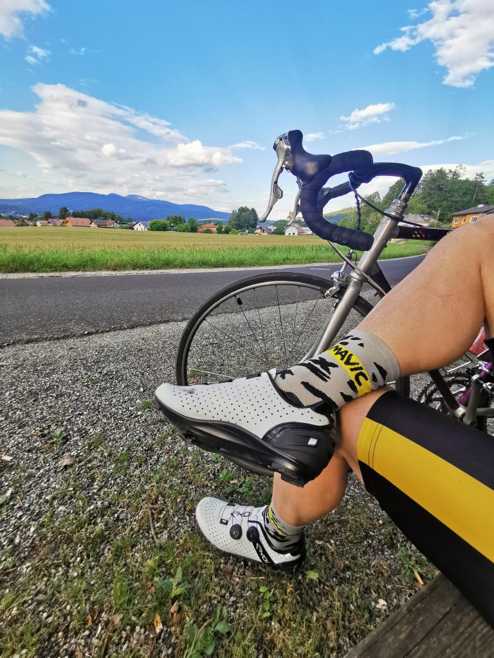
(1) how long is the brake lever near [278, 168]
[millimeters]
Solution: About 167 mm
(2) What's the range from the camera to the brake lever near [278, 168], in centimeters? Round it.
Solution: About 69 cm
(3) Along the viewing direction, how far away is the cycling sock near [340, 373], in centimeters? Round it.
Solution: About 46 cm
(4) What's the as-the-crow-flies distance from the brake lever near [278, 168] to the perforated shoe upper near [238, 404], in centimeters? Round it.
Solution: About 46 cm
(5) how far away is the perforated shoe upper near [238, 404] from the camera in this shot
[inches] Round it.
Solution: About 19 in
